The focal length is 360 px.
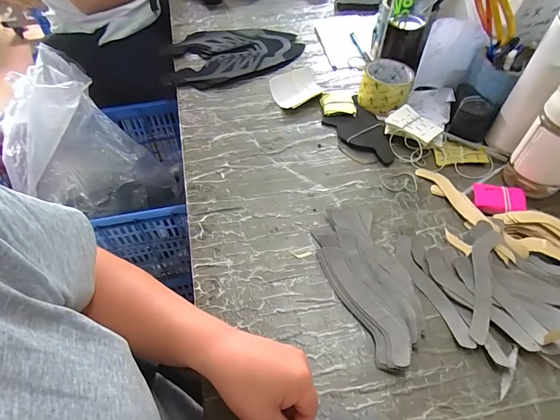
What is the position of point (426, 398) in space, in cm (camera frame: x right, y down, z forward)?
(15.4, 19.9, 36.9)

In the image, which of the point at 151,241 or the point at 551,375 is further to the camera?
the point at 151,241

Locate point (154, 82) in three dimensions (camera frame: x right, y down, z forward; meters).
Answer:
(-0.332, -0.334, 0.949)

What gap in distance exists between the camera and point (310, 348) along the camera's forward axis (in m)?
0.398

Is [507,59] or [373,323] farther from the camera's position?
[507,59]

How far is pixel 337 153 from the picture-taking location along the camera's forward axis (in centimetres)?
60.5

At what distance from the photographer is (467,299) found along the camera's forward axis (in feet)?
1.413

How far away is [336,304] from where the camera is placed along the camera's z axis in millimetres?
436

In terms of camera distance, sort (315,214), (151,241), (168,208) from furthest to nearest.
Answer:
(151,241)
(168,208)
(315,214)

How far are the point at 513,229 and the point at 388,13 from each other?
0.436 meters

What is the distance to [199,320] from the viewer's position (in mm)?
339

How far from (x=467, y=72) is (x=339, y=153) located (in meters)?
0.276

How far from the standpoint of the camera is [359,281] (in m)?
0.436

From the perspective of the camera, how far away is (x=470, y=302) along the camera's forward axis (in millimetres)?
429

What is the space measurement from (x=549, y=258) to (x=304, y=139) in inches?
15.38

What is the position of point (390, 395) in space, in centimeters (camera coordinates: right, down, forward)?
(11.6, 19.7, 36.9)

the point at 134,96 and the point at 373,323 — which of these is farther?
the point at 134,96

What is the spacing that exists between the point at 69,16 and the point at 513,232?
1.162 m

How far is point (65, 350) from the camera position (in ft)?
0.740

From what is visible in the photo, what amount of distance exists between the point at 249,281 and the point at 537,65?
48.1 cm

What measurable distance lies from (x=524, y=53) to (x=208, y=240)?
1.773 ft

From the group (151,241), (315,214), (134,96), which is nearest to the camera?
(315,214)

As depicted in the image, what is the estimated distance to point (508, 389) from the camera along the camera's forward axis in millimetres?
373
